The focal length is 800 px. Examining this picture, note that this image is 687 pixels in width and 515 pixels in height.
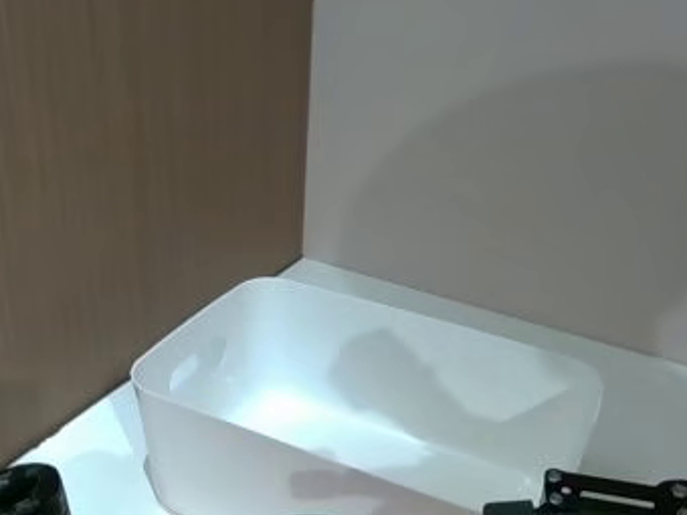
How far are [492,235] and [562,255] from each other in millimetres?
75

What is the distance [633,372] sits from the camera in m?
0.800

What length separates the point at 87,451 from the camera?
637 mm

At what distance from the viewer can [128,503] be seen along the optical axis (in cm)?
58.8

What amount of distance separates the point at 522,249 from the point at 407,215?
0.131 meters

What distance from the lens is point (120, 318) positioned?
0.701m

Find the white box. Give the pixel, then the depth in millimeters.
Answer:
[356,419], 691 millimeters

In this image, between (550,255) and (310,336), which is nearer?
(310,336)

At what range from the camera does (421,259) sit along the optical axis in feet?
2.996

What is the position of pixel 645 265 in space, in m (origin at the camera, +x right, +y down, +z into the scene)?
(0.292, 0.009, 0.798)

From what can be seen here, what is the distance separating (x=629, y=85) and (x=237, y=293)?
399mm

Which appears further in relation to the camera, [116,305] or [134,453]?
[116,305]

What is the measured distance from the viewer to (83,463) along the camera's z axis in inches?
24.57

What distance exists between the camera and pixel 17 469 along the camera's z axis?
14.73 inches

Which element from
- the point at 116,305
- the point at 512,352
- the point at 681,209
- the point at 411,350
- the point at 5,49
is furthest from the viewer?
the point at 681,209

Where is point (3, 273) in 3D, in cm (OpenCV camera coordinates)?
(-25.0, 1.2, 56.6)

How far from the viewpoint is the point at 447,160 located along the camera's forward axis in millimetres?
855

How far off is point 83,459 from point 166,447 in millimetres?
129
